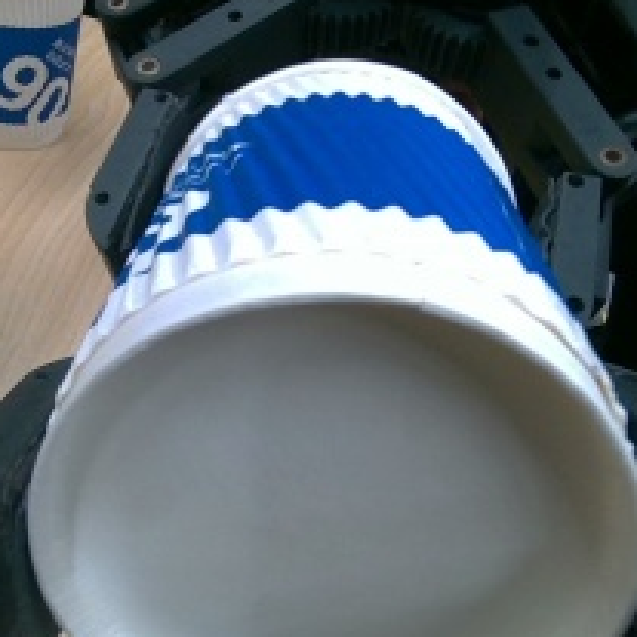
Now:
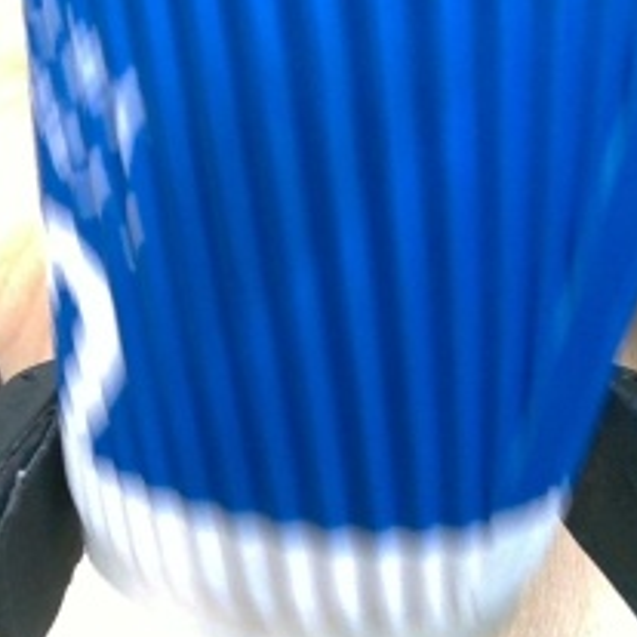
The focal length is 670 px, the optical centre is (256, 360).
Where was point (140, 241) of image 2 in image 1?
moved
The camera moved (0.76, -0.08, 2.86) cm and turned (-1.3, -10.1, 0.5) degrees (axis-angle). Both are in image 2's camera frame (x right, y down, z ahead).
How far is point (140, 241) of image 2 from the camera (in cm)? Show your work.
Match in image 1: it moved, so can't triangulate
Estimated depth ≈ 6.5 cm
